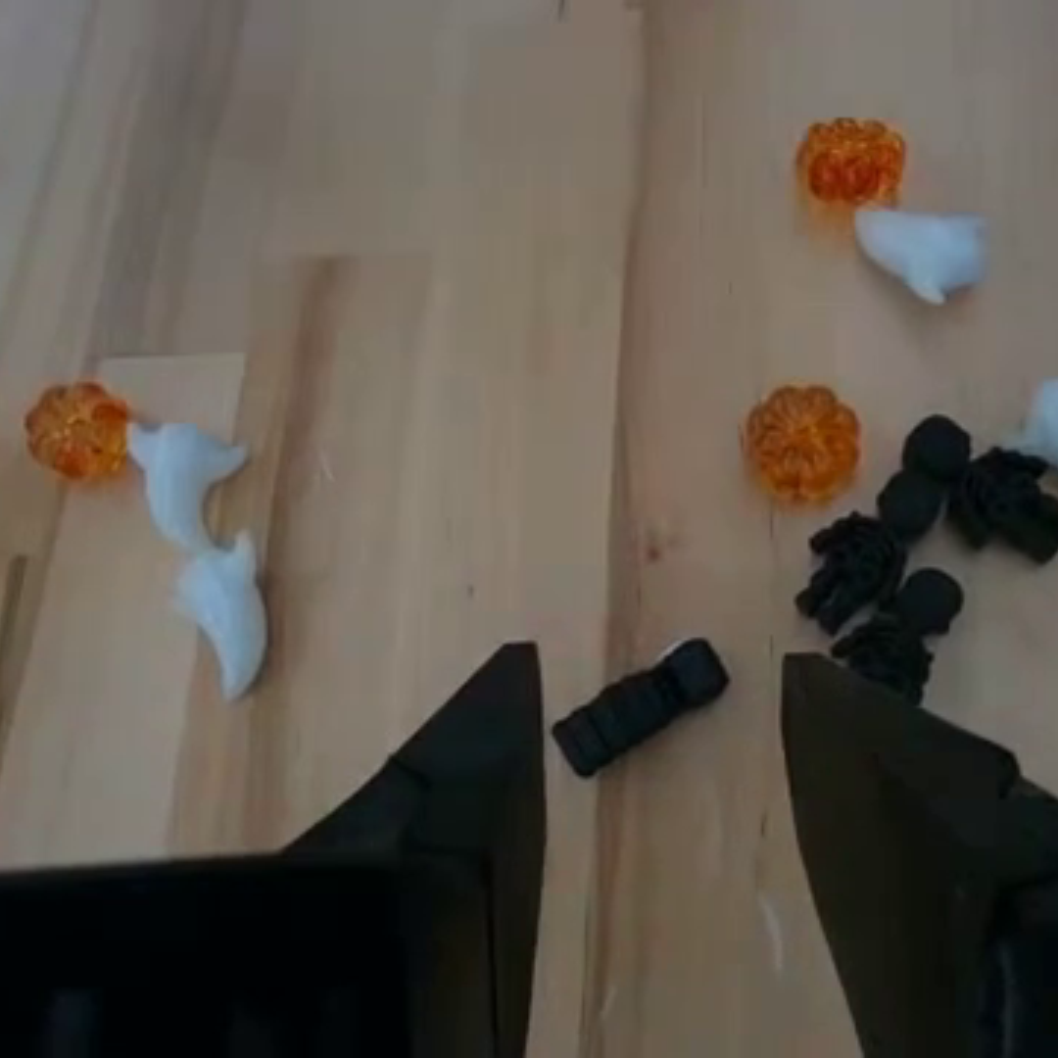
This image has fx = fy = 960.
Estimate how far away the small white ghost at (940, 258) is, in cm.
19.4
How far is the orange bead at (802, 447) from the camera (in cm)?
19.2
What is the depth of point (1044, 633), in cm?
17.8
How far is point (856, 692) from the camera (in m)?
0.095
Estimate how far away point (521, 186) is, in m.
0.228
